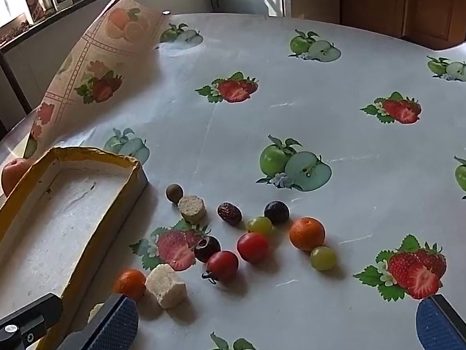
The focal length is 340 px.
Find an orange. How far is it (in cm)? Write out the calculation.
Pixel: (304, 233)
Edges: (290, 241), (322, 225)
Size in pixels = sqrt((322 - 290)^2 + (241 - 225)^2) = 36 px
Actual size: about 3.6 cm
Depth = focal length * actual size / size in pixels = 340 * 3.6 / 36 = 34.0 cm
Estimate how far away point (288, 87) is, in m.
0.502
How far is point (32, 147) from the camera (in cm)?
48.4
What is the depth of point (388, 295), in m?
0.295
